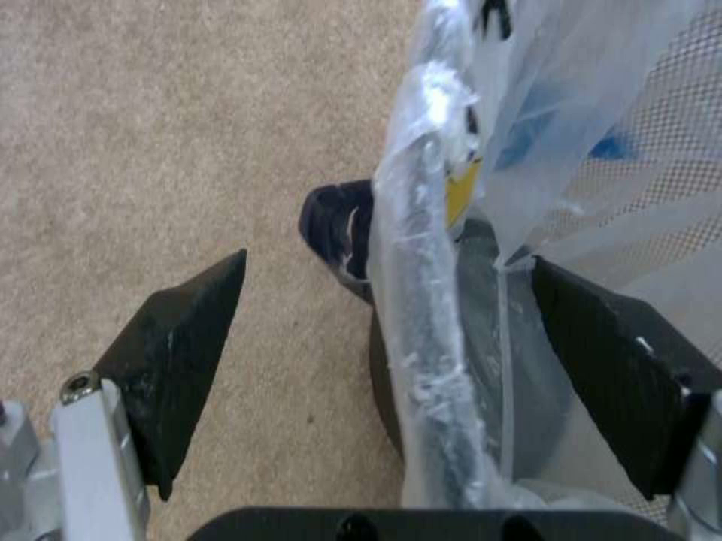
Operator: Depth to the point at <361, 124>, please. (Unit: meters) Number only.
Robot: 0.374
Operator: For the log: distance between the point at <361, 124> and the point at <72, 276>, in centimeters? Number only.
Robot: 28.7
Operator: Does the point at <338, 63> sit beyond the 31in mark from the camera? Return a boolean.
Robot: false
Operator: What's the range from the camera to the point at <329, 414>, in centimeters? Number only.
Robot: 32.2
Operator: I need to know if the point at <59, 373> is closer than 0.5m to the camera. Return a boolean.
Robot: true
